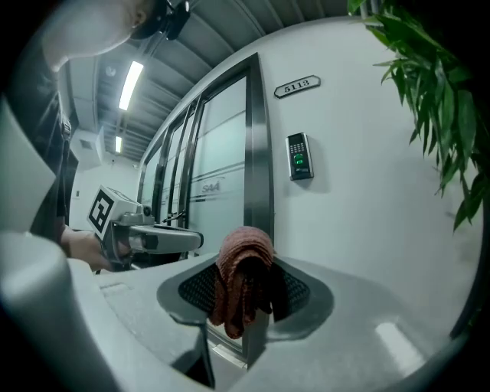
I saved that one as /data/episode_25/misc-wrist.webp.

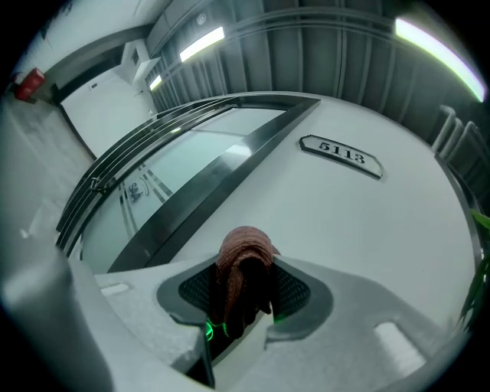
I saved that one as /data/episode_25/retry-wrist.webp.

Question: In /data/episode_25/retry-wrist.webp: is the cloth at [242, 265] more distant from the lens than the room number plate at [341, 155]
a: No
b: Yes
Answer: a: No

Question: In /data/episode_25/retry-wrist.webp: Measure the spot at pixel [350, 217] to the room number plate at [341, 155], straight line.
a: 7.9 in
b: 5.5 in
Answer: a: 7.9 in

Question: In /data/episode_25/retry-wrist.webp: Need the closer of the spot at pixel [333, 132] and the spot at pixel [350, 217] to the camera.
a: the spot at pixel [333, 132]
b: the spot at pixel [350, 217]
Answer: b: the spot at pixel [350, 217]

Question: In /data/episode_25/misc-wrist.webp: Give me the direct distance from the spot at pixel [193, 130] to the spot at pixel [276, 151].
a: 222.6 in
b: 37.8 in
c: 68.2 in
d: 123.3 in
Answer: b: 37.8 in

